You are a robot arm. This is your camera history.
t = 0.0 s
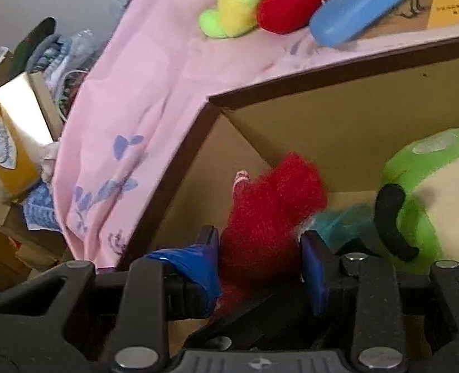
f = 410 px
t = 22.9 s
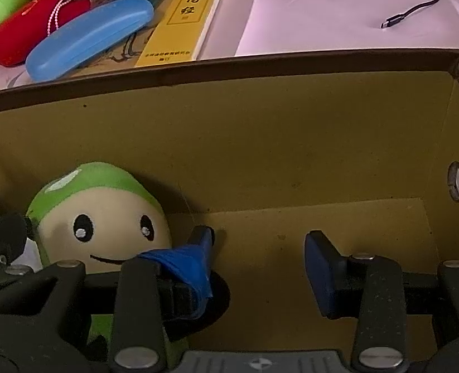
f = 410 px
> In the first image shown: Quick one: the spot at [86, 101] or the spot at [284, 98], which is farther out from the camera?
the spot at [86, 101]
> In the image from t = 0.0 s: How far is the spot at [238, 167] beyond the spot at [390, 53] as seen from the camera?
~9.6cm
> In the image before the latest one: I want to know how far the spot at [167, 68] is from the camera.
~61.5cm
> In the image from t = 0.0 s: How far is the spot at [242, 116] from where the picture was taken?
~26.1cm
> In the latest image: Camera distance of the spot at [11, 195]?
~26.2cm
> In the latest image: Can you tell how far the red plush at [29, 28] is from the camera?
~44.5cm
